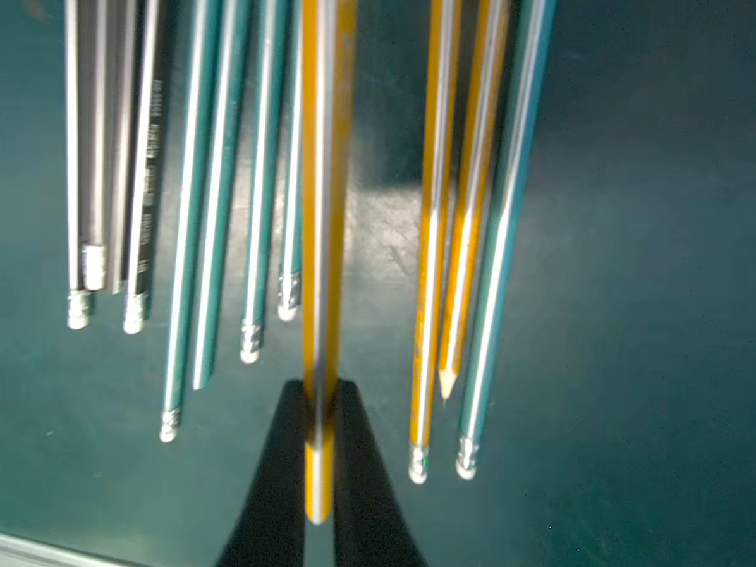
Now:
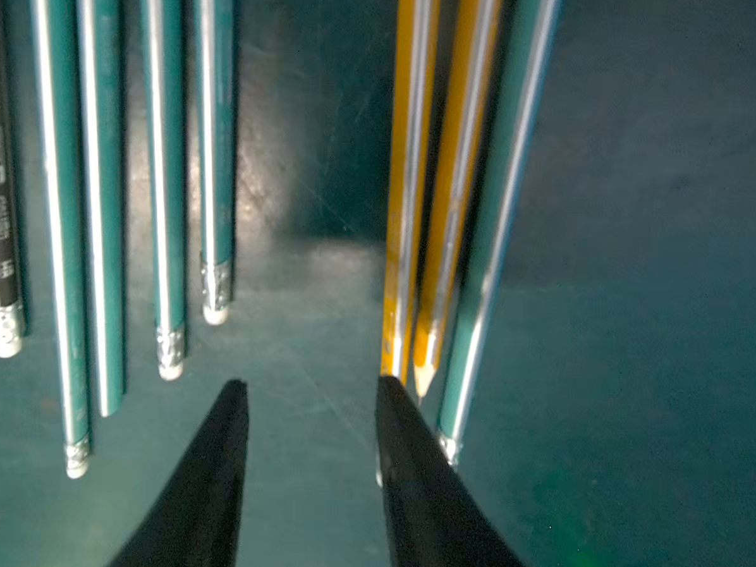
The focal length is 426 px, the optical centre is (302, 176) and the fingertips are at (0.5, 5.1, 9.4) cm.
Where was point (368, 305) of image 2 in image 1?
[404, 317]
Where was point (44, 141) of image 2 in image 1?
[182, 179]
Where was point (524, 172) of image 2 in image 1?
[522, 221]
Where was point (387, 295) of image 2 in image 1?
[418, 309]
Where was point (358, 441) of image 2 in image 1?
[393, 437]
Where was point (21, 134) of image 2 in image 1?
[164, 172]
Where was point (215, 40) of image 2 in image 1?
[301, 118]
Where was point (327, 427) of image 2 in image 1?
[369, 421]
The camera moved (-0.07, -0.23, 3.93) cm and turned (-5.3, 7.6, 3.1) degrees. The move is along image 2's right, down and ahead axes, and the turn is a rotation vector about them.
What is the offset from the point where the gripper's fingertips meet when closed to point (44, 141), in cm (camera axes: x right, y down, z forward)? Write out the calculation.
Match in image 1: (182, 179)
Lens distortion: small
With the camera's turn undone = (182, 179) rotated by (5.3, -7.6, -3.1) degrees = (117, 147)
Disparity in x = 117 - 44 = 73 px
Pixels from centre = 117 - 302 = -185 px
Depth = (focal length * move right - pixels from centre * move ahead) / disparity = (426 * (-0.07) - (-185) * 3.93) / 73 = (-29.82 - (-727.05)) / 73 = 697.23 / 73 = 9.6 cm
Right of the camera = (x - centre x) * depth / focal length = (44 - 302) * 9.6 / 426 = -5.8 cm
Down from the camera = (y - centre y) * depth / focal length = (141 - 176) * 9.6 / 426 = -0.8 cm
From the fingertips = (right, down, depth) - fingertips = (-5.8, -0.8, 9.6) - (0.5, 5.1, 9.4) = (-6.3, -5.9, 0.2) cm
Is that point where the fingertips would close? no
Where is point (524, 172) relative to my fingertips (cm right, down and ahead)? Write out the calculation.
Match in image 1: (522, 221)
Lens distortion: small
With the camera's turn undone = (522, 221) rotated by (5.3, -7.6, -3.1) degrees = (455, 170)
Disparity in x = 455 - 524 = -69 px
Pixels from centre = 455 - 302 = 153 px
Depth = (focal length * move right - pixels from centre * move ahead) / disparity = (426 * (-0.07) - 153 * 3.93) / (-69) = (-29.82 - 601.29) / (-69) = -631.11 / (-69) = 9.1 cm
Right of the camera = (x - centre x) * depth / focal length = (524 - 302) * 9.1 / 426 = 4.7 cm
Down from the camera = (y - centre y) * depth / focal length = (172 - 176) * 9.1 / 426 = -0.1 cm
From the fingertips = (right, down, depth) - fingertips = (4.7, -0.1, 9.1) - (0.5, 5.1, 9.4) = (4.2, -5.2, -0.3) cm
Is that point where the fingertips would close? no
